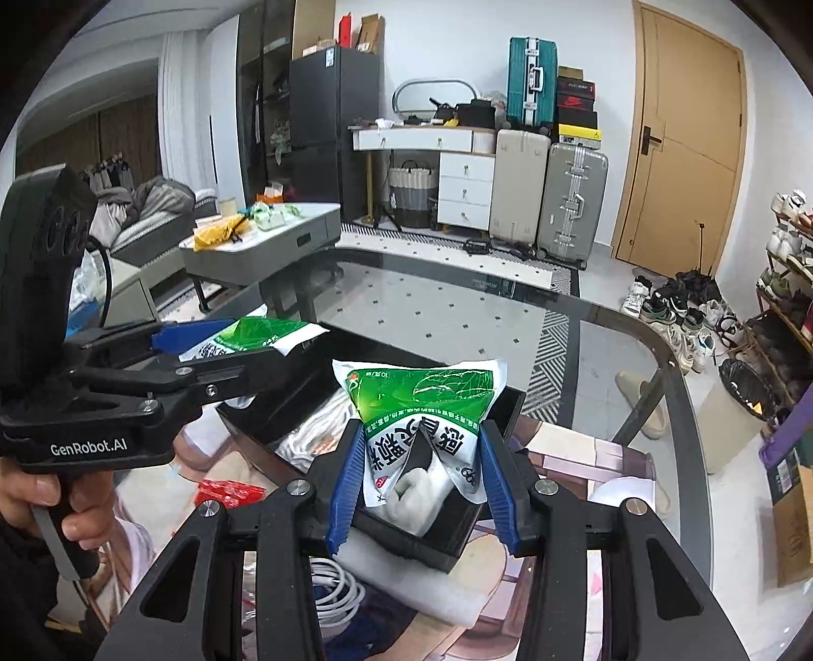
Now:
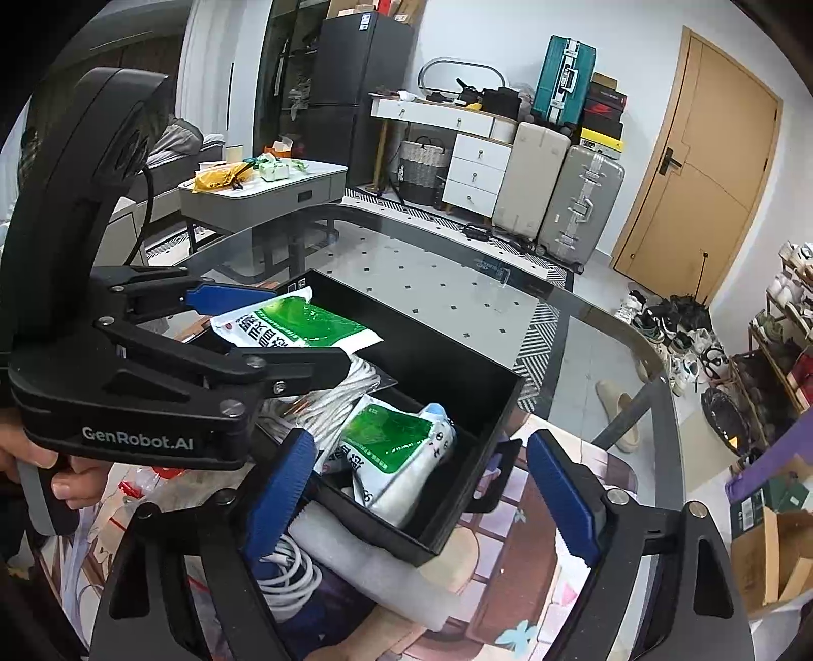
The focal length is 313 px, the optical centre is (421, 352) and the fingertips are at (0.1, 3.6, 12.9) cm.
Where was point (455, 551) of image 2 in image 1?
[483, 556]
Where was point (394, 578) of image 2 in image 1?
[428, 584]
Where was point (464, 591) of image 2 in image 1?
[496, 592]
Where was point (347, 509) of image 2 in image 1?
[377, 528]
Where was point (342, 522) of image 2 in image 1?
[376, 541]
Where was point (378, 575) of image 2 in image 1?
[413, 584]
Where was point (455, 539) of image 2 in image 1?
[480, 545]
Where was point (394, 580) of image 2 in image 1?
[427, 586]
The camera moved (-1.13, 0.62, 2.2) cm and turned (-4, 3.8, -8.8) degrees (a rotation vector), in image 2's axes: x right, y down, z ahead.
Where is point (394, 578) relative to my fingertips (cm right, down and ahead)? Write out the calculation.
In image 1: (428, 584)
Lens distortion: too large to triangulate
Depth ≈ 11.9 cm
Right of the camera ≈ -1.3 cm
Down from the camera ≈ 10.6 cm
Offset = (right, down, depth) - fingertips = (-1.3, 10.6, 11.9) - (0.1, 3.6, 12.9) = (-1.4, 7.0, -1.0) cm
Would the fingertips close on that exact spot? no
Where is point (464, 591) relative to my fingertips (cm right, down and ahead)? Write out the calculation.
In image 1: (496, 592)
Lens distortion: too large to triangulate
Depth ≈ 14.8 cm
Right of the camera ≈ 2.6 cm
Down from the camera ≈ 14.5 cm
Offset = (right, down, depth) - fingertips = (2.6, 14.5, 14.8) - (0.1, 3.6, 12.9) = (2.5, 10.9, 1.9) cm
Would the fingertips close on that exact spot? no
